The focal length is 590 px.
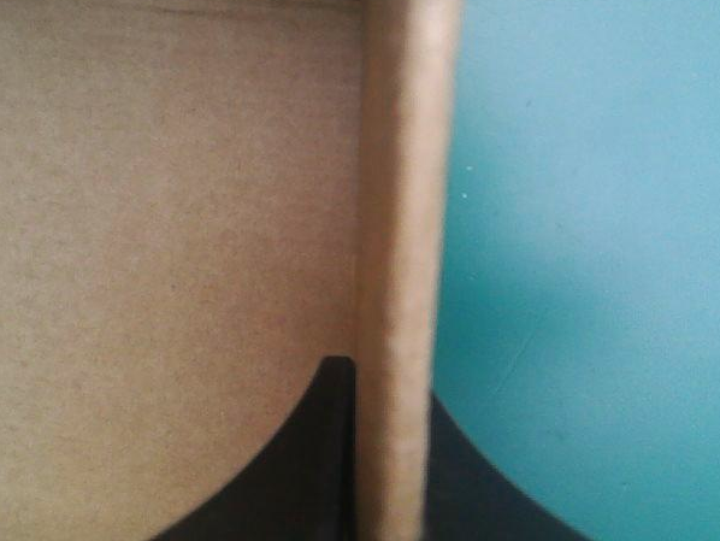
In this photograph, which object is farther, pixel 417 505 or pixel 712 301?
pixel 712 301

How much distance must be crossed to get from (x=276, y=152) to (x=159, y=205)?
3.3cm

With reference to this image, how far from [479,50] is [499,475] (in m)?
0.107

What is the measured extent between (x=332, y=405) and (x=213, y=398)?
77 millimetres

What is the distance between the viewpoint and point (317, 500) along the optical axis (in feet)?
0.237

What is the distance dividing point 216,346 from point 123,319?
0.025 meters

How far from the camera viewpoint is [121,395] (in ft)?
0.543

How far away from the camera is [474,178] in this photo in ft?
0.502

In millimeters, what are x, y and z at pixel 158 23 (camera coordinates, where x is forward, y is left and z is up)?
(144, 49, 60)

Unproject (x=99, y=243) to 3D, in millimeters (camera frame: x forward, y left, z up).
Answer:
(156, 68, 7)

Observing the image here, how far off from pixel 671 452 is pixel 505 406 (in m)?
0.044

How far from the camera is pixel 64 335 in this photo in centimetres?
16.2

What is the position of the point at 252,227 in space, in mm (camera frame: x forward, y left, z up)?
(154, 28, 11)

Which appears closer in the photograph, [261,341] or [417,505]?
[417,505]

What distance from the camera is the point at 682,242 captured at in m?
0.150

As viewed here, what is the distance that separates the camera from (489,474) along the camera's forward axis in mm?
80

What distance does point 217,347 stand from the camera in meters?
0.161

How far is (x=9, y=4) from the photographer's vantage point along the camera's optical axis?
0.144 meters

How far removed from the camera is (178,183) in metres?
0.152

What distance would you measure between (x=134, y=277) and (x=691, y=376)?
14.7cm
